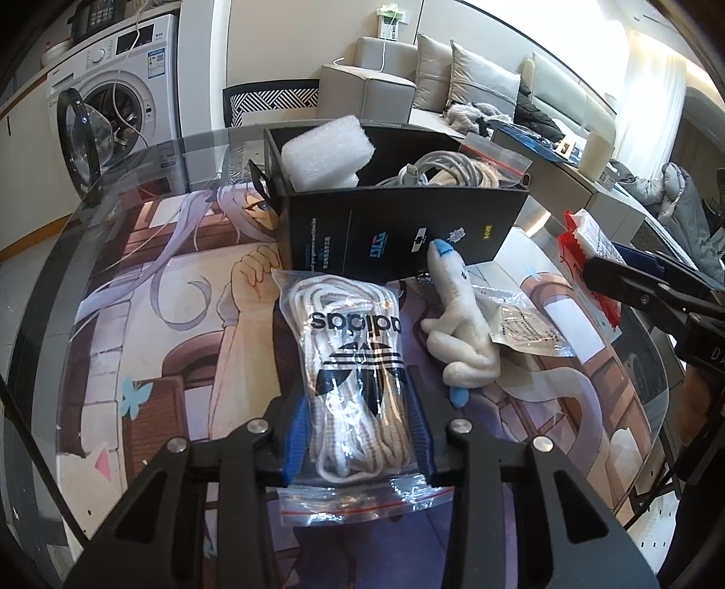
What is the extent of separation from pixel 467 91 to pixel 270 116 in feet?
3.480

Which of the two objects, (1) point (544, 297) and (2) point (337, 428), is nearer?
(2) point (337, 428)

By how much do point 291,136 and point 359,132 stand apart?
0.113 metres

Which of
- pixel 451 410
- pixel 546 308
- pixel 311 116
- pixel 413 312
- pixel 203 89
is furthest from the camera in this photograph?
pixel 311 116

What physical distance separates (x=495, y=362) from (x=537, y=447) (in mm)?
74

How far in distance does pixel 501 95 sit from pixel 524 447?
1.613m

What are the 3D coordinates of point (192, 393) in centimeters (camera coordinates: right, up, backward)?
(-8.8, -4.9, -12.2)

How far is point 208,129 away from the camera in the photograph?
808 mm

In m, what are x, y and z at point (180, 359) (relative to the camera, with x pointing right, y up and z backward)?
(-0.103, -0.033, -0.132)

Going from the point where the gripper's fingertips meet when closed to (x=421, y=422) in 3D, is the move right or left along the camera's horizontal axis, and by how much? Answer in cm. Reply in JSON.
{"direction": "right", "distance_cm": 2.0}

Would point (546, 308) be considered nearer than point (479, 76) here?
Yes

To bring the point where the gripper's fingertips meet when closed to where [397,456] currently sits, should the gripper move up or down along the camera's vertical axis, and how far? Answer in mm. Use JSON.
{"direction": "down", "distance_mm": 26}

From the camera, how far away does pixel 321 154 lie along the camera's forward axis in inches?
4.19

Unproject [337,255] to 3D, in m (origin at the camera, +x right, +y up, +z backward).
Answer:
(-0.013, 0.025, -0.154)

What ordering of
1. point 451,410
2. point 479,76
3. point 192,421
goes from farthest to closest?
point 479,76 → point 192,421 → point 451,410

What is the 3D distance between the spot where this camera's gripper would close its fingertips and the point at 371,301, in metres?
0.035

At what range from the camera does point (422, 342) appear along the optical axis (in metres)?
0.164

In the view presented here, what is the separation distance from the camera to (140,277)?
0.534ft

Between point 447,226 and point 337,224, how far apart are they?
0.250 ft

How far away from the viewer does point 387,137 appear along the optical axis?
0.718ft

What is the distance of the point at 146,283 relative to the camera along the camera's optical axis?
16.0 cm

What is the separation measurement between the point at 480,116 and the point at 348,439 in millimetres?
1285

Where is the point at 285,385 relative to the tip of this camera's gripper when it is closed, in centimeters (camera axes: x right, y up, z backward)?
(-3.8, -0.9, -0.5)

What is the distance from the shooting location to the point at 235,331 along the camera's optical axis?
0.493ft

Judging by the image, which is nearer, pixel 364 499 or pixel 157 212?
pixel 364 499

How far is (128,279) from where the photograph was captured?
0.522 feet

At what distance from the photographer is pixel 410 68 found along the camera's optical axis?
3.643 ft
